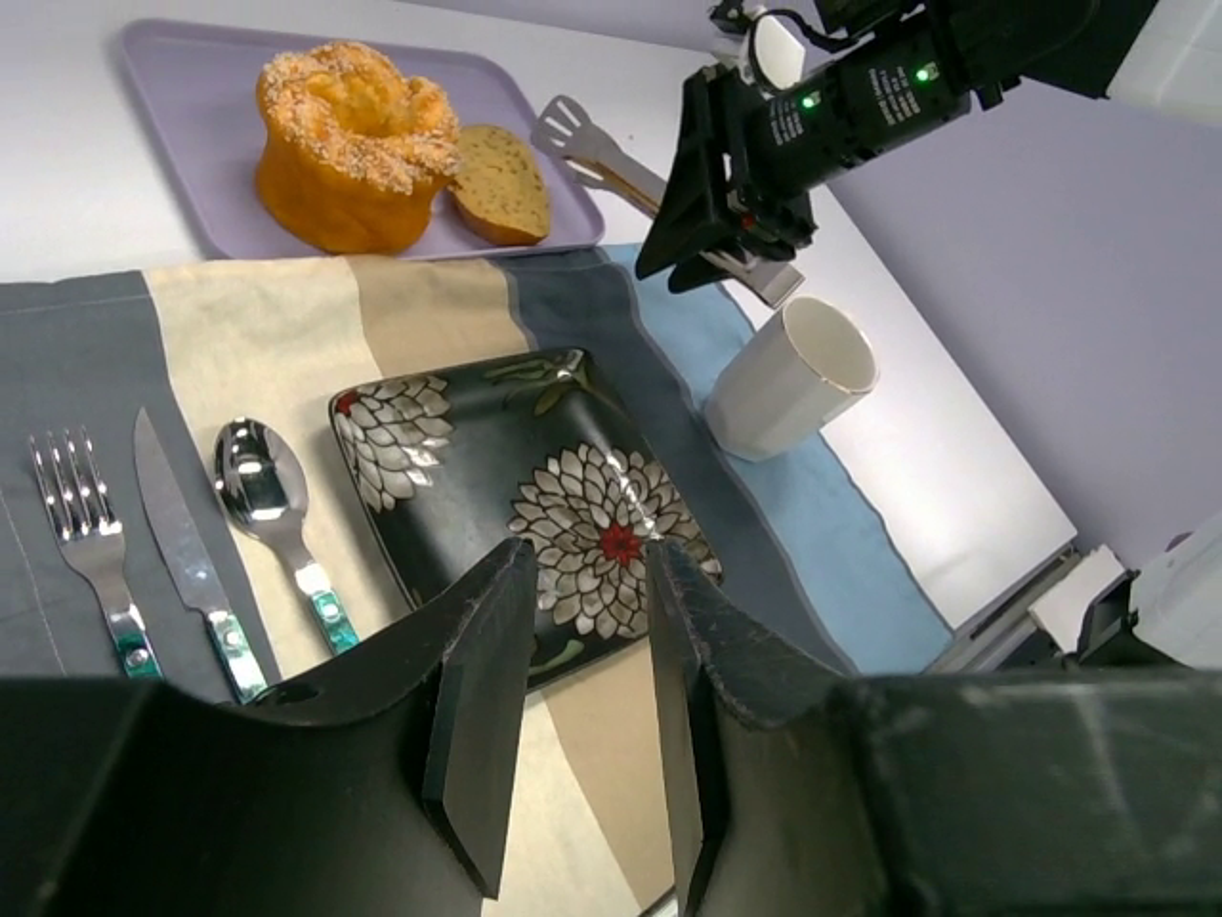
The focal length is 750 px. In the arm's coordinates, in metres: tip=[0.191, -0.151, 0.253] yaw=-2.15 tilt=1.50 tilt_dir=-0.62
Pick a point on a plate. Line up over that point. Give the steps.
Plate: at (468, 457)
Spot straight below the gripper: (354, 782)
Offset right in the image: about 0.030 m
Offset up in the image: about 0.184 m
Image right, in the arm's axes = (cos(yaw), sin(yaw)) = (cos(-2.15), sin(-2.15)) = (-0.547, -0.837)
Image up, in the arm's axes = (-sin(yaw), cos(yaw)) = (0.837, -0.547)
Move = offset right * image right + offset up * image up = 0.030 * (-0.547, -0.837) + 0.184 * (0.837, -0.547) = (0.138, -0.126) m
New position = tip + move = (0.191, -0.151) + (0.138, -0.126) = (0.329, -0.277) m
Distance to move = sqrt(0.138^2 + (-0.126)^2) = 0.187 m
Lined up already (within 0.02 m)? 0.187 >= 0.02, so no
